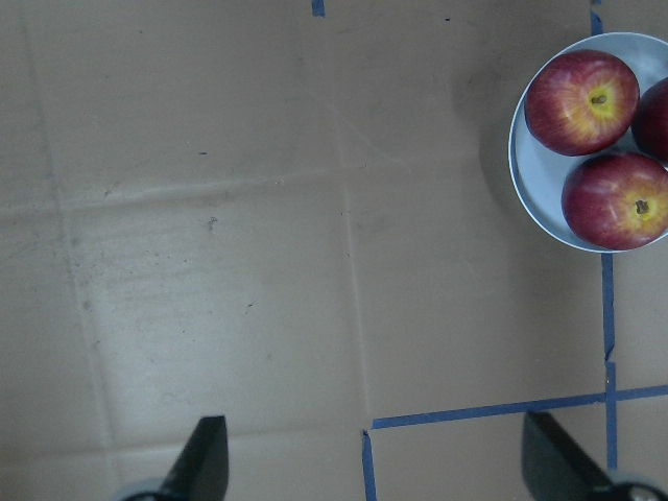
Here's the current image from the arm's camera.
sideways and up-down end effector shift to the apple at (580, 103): right: 16 cm, up: 14 cm
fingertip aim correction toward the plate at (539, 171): right: 16 cm, up: 10 cm
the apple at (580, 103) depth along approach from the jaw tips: 21 cm
